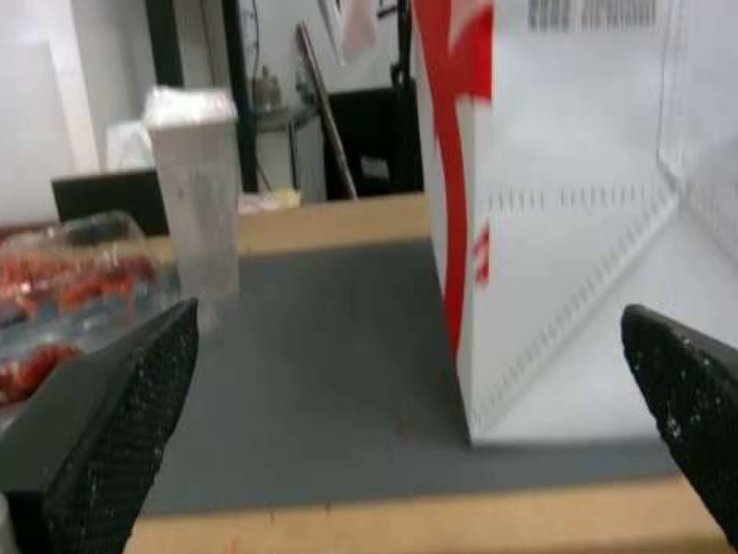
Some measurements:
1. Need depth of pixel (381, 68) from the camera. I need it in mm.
Roughly 2788 mm from the viewpoint.
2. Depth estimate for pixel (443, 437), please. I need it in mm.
It's roughly 280 mm from the lens.
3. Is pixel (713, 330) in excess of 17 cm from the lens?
Yep
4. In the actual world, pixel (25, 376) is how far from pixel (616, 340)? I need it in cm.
The distance is about 38.5 cm.
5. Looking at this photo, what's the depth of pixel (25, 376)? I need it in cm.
It's about 35.8 cm away.
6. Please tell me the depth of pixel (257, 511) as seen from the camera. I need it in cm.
25.1 cm.
